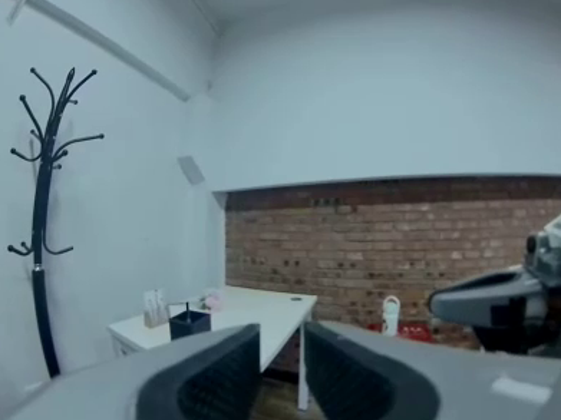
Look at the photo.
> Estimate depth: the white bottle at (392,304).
About 102.1 cm.
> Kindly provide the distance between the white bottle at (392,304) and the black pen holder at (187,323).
100.6 cm or so.
